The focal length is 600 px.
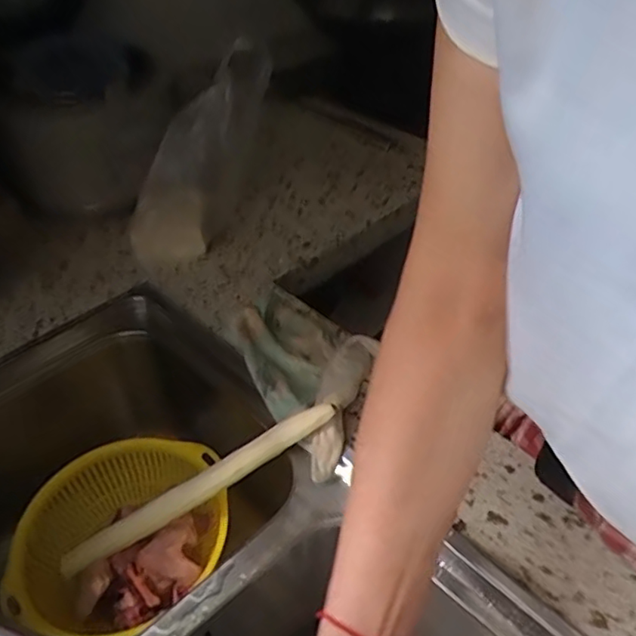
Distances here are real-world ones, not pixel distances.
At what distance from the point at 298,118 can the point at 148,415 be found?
2.049 feet

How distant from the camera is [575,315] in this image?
260 mm

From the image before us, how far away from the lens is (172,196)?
68.4cm

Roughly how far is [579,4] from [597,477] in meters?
0.227

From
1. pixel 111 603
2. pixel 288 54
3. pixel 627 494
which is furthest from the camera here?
pixel 288 54

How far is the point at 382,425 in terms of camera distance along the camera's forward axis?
347 mm

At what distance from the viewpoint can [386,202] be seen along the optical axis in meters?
0.837

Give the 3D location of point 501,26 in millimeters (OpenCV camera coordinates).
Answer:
(72, -115, 235)

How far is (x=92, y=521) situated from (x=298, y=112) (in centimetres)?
77.3

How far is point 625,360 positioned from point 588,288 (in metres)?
0.034

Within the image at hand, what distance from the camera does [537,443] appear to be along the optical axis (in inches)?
18.99

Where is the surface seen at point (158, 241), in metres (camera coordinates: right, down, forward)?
(-0.192, -0.092, 0.718)

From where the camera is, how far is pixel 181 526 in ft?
2.022

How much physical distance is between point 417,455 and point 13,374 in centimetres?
46.4

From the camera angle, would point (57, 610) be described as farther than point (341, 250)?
No

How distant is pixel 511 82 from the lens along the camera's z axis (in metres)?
0.239

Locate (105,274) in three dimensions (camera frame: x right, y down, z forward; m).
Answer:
(-0.258, -0.053, 0.723)

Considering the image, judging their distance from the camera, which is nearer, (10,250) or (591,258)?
(591,258)

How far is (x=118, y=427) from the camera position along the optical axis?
704 millimetres

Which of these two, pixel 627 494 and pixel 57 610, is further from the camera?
pixel 57 610

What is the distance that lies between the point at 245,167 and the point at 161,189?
0.449 ft

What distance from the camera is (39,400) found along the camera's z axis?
0.635 m

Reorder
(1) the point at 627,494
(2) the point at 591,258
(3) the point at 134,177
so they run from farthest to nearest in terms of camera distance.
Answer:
(3) the point at 134,177 > (1) the point at 627,494 > (2) the point at 591,258
